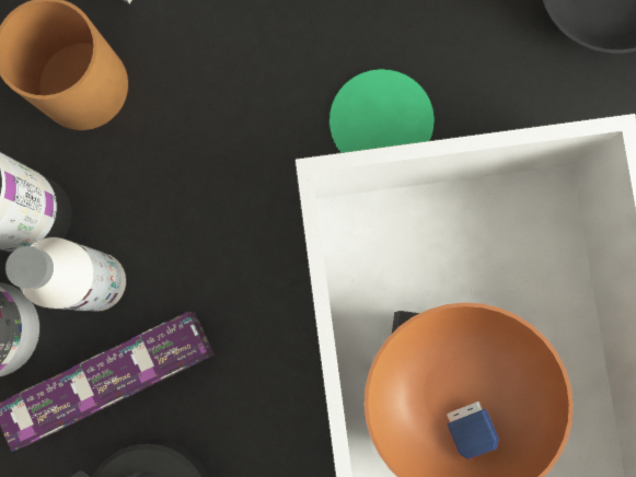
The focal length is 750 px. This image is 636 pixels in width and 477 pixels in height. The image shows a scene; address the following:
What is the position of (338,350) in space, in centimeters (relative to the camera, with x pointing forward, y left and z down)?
(67.3, -1.9, 10.1)

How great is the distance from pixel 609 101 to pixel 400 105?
7.59 inches

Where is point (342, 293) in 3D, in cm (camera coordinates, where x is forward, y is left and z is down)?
(67.9, -2.2, 5.0)

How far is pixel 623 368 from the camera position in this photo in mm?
629

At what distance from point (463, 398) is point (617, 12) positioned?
0.39 metres

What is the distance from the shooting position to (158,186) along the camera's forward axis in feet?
2.29

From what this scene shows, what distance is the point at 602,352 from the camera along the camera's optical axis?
66.9 cm

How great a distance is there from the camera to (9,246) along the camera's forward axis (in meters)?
0.62

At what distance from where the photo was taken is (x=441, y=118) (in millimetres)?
700

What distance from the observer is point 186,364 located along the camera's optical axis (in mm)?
638

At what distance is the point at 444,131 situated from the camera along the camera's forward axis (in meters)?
0.70

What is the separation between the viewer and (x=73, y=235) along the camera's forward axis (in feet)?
2.27

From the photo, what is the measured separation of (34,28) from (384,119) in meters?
0.32
